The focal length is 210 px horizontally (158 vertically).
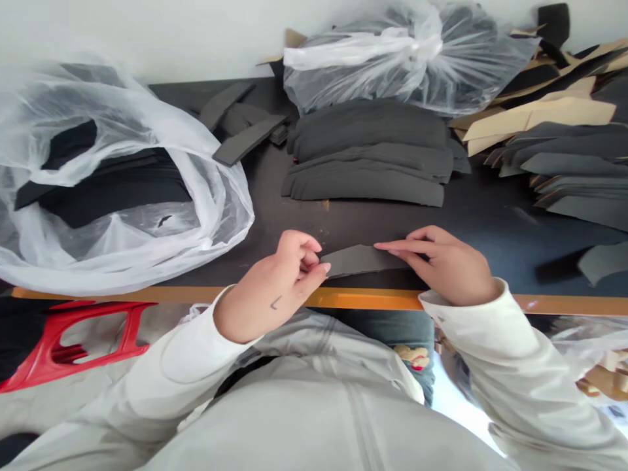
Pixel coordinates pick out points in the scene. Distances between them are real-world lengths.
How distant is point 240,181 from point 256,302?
0.242 m

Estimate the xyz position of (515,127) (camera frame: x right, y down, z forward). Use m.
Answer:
(0.292, -0.209, 0.326)

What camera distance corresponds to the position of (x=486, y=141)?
0.339 meters

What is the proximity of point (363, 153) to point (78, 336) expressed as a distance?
1649mm

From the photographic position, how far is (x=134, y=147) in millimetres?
294

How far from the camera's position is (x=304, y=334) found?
31.5cm

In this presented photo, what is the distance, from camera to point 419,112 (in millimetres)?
300

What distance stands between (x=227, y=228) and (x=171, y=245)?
8.3cm

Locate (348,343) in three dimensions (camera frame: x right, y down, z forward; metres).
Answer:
(0.050, 0.217, 0.320)

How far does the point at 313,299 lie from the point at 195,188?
0.852ft

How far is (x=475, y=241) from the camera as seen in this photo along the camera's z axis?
302 mm

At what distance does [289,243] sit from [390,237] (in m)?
0.172

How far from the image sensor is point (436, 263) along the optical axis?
9.31 inches

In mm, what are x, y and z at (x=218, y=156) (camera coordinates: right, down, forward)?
(-142, -154, 299)

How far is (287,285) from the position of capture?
17.6cm

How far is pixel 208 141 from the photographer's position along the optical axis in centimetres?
31.4

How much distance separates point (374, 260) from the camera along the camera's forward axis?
0.280 m

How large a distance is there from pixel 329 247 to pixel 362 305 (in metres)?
0.108
